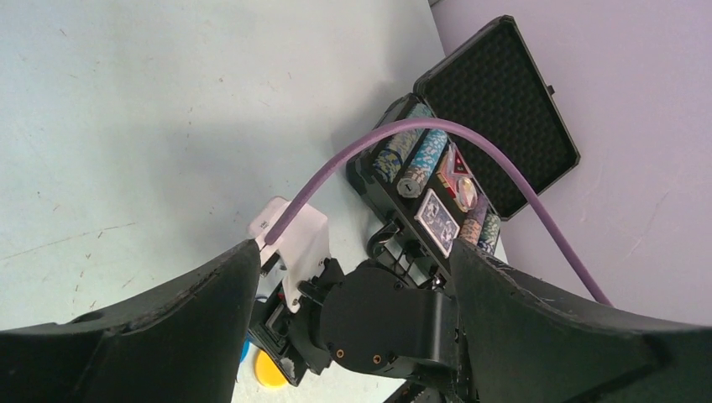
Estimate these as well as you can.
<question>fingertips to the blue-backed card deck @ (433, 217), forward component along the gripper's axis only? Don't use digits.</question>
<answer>two hundred fifty-five millimetres</answer>
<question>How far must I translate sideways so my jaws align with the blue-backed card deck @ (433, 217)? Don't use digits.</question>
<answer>right by one hundred nineteen millimetres</answer>
